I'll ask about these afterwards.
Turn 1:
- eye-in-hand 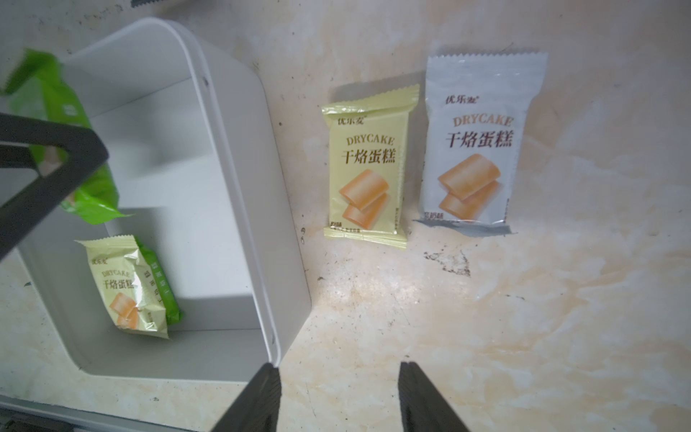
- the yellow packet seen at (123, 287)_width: 4 centimetres
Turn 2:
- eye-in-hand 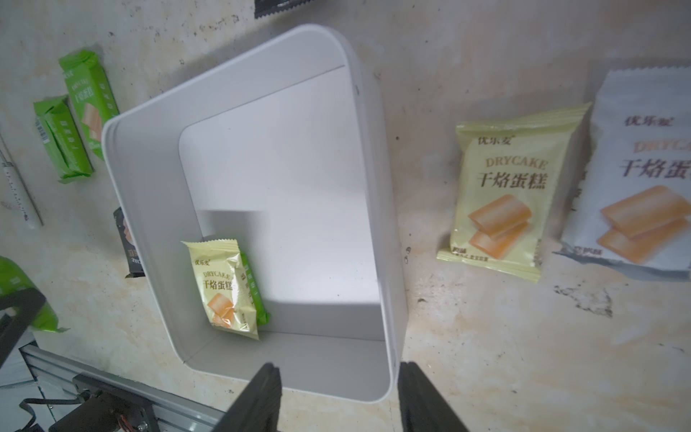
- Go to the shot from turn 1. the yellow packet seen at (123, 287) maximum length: 8 centimetres
